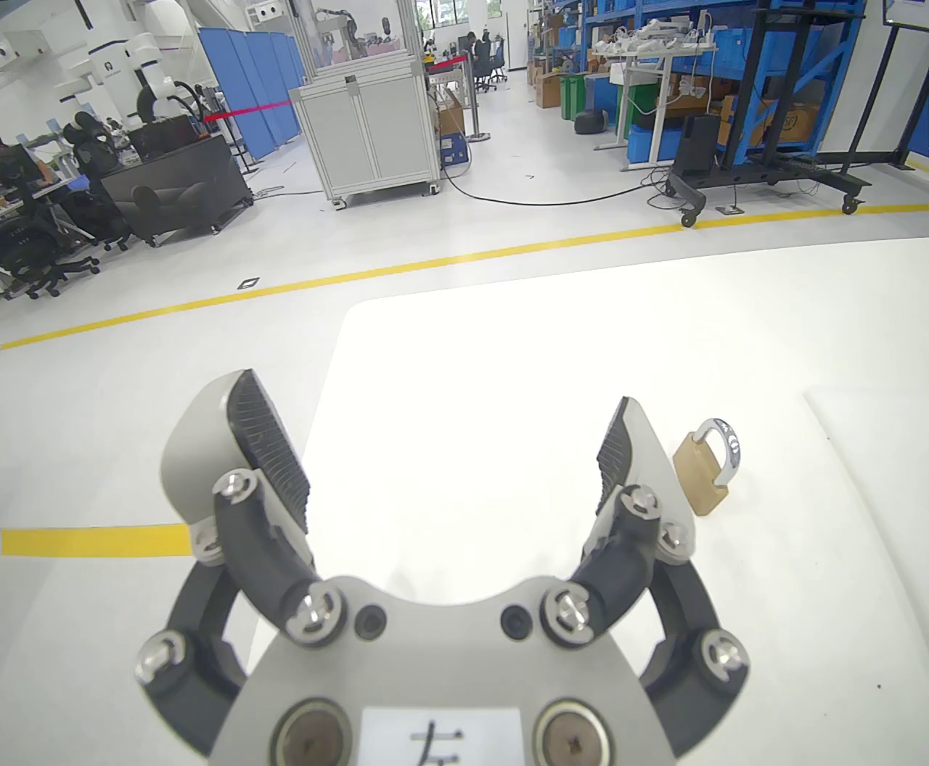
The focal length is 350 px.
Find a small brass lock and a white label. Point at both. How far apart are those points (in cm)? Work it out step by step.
Small brass lock: pixel (705, 482), depth ≈ 21.0 cm
White label: pixel (395, 735), depth ≈ 4.6 cm
Gap in the image plane ≈ 16.7 cm
Depth gap = 21.0 - 4.6 = 16.4 cm
Distance = √(gap in the image plane² + depth gap²) = √(16.7² + 16.4²) = 23.4 cm
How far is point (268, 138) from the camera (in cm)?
501.8
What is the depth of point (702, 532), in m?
0.22
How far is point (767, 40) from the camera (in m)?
1.65
